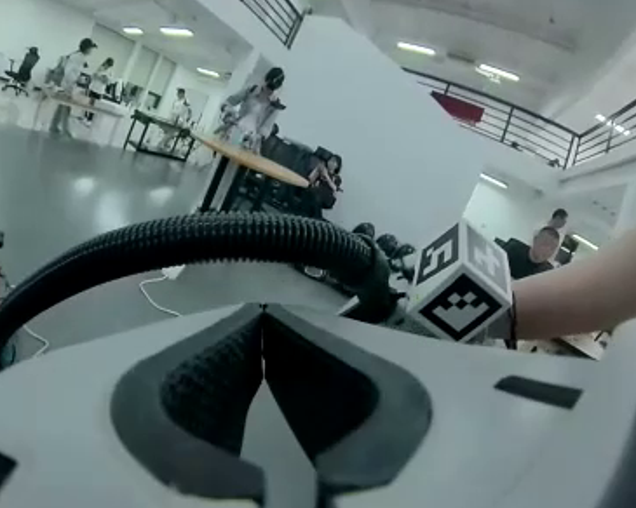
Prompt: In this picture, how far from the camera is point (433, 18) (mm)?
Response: 5259

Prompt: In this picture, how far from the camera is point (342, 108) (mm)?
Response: 4038

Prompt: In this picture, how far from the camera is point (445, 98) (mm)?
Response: 4901

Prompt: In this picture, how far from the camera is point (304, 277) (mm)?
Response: 2328

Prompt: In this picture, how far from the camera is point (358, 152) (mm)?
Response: 4105

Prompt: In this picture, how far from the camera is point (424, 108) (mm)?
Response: 3698

